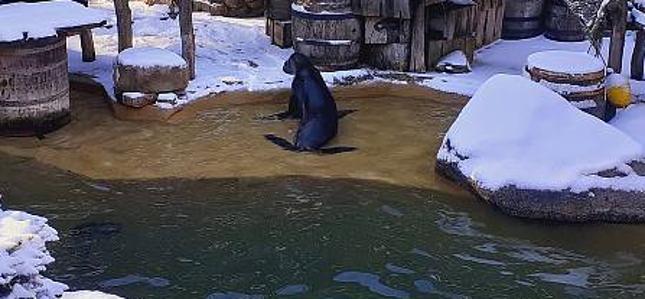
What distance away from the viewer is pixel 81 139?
8470 millimetres

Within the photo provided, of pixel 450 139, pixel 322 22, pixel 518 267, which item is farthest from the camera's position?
pixel 322 22

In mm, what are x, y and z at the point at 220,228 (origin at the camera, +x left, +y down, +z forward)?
(812, 627, 6717)

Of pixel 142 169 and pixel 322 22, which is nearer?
pixel 142 169

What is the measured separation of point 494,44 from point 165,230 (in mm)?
6195

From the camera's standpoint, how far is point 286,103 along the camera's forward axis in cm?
951

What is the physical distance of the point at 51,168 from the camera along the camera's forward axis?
25.6 feet

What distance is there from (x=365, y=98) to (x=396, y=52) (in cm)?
77

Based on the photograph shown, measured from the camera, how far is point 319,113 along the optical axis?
8445 mm

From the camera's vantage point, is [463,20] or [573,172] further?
[463,20]

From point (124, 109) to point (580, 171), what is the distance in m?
4.75

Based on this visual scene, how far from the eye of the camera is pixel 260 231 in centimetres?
668

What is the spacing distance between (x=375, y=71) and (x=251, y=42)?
196cm

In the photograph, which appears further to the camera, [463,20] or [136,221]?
[463,20]

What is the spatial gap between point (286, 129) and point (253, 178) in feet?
4.16

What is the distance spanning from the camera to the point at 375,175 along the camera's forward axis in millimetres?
7635

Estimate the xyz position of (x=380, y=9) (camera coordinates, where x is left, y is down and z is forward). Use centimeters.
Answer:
(-68, -164, 982)

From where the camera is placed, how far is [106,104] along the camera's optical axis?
31.0 feet

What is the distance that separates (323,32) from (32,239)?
7211 mm

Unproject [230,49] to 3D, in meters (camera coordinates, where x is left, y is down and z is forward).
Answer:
(1.19, -1.28, 10.80)

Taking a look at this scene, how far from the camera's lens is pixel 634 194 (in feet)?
22.2

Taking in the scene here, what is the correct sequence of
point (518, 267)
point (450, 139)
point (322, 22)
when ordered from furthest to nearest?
1. point (322, 22)
2. point (450, 139)
3. point (518, 267)

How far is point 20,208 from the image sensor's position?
701 cm
